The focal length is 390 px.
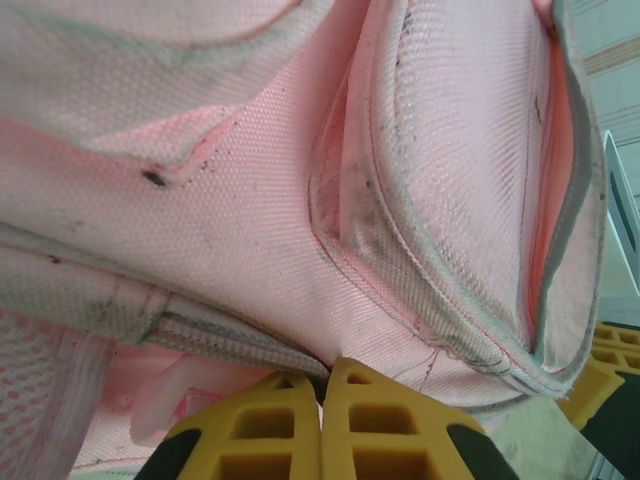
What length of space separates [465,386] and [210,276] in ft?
0.309

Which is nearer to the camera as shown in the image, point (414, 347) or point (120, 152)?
point (120, 152)

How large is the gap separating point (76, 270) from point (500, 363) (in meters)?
0.106

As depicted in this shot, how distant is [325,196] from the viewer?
0.084 metres

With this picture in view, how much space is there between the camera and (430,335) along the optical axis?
0.333 feet

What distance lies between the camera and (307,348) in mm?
87

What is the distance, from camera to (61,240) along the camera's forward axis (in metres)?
0.059

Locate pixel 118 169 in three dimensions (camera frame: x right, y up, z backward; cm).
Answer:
(-3.1, 1.1, -6.0)

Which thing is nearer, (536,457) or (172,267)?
(172,267)

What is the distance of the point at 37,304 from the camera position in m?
0.061

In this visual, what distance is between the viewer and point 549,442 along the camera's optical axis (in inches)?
15.07

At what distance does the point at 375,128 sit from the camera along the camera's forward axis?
0.255 feet

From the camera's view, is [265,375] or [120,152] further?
[265,375]

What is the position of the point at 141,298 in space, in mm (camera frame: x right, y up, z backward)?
(-30, -10, -66)

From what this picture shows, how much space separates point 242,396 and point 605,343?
172 millimetres

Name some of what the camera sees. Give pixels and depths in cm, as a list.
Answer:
- backpack (300,179): 8.1 cm

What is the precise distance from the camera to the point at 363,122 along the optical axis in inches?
3.11

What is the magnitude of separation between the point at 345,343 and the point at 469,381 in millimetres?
55
